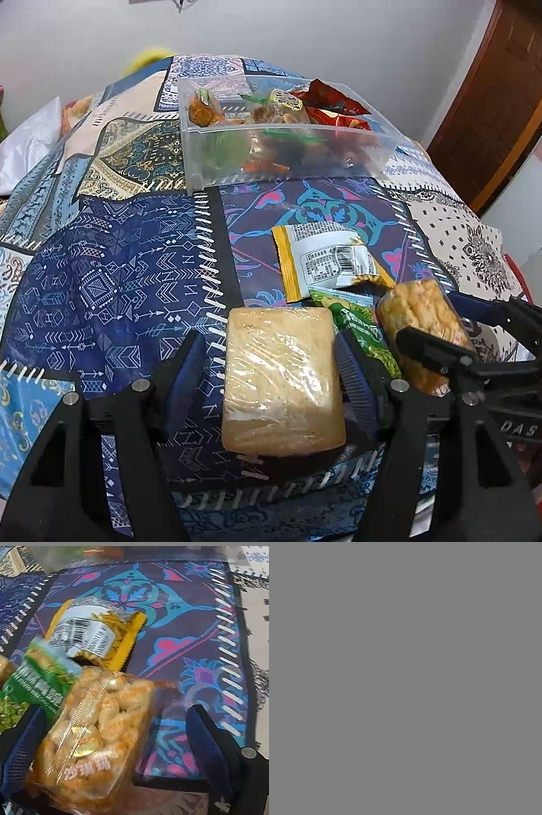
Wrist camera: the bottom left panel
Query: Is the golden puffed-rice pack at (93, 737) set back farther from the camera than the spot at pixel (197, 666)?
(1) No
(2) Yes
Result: 1
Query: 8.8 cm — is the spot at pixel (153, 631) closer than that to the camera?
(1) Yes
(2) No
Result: 2
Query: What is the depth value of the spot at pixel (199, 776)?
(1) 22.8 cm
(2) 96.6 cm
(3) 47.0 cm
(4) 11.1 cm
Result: 4
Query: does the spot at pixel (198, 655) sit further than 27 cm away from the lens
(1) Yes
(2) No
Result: 2
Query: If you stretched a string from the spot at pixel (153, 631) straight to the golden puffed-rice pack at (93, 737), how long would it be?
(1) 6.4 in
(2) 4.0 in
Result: 2
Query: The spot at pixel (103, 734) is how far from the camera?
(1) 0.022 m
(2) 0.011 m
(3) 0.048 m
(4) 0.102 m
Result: 4
